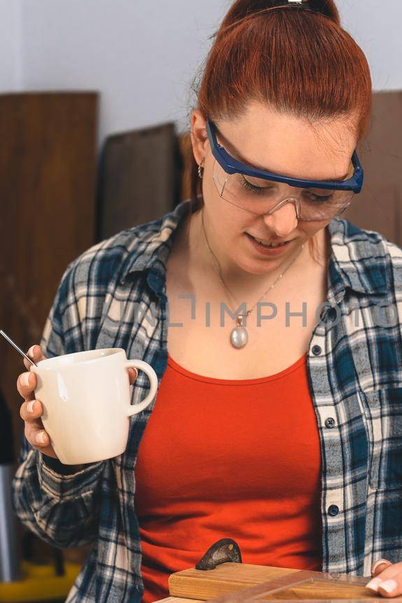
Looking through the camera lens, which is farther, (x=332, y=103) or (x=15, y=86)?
(x=15, y=86)

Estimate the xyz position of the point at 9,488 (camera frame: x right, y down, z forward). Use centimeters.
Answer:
(-45, 44, 244)

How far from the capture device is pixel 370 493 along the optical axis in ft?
4.70

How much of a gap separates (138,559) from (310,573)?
0.43 metres

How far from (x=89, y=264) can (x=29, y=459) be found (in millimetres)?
327

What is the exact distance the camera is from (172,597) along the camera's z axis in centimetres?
101

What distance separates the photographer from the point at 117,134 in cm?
283

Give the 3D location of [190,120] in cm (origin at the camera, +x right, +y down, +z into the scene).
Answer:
(-1, -25, 144)

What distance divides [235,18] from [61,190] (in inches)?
55.3

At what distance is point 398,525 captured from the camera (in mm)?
1443

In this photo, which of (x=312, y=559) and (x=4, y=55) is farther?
(x=4, y=55)

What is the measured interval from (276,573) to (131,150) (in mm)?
1857

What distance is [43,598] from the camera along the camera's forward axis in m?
2.43

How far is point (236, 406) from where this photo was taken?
4.61 ft

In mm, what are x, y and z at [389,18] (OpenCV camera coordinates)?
(454, -681, 2470)

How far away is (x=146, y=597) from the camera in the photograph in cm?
141

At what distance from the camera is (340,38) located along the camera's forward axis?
4.39 feet

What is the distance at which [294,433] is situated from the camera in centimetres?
140

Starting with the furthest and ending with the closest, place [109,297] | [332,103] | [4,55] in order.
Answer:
[4,55] → [109,297] → [332,103]

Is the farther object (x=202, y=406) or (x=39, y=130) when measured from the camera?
(x=39, y=130)

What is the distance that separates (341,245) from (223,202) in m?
0.29

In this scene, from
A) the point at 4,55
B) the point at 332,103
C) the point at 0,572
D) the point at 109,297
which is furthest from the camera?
the point at 4,55

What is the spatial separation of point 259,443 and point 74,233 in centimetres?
147
